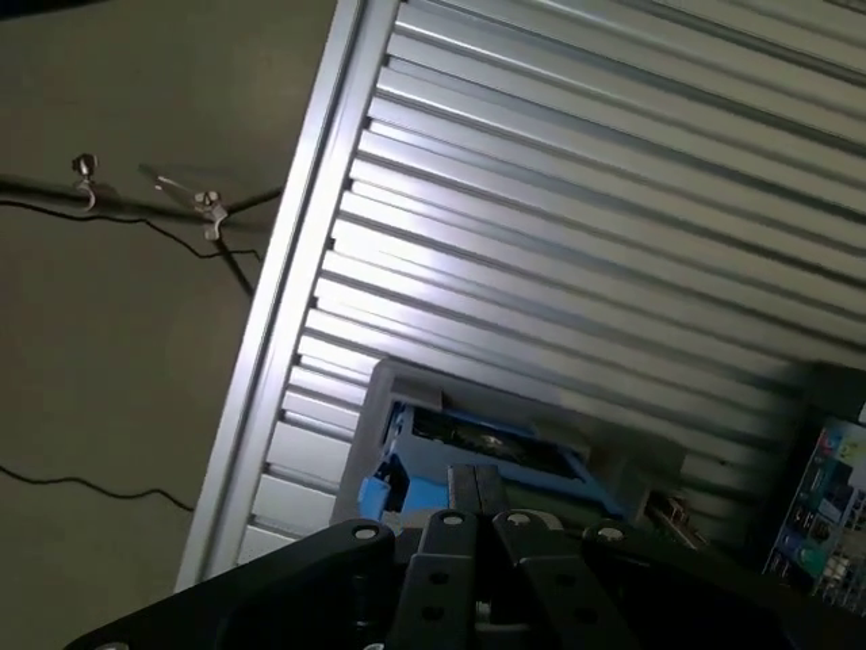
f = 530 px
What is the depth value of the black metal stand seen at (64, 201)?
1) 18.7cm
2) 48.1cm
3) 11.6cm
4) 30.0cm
2
